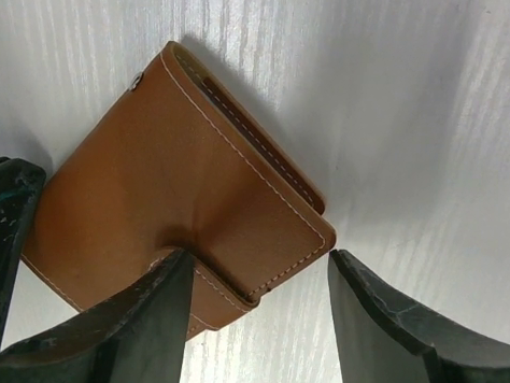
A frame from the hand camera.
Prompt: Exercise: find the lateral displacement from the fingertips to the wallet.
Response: left by 2.5 cm

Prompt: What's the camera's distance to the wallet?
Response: ~14.8 cm

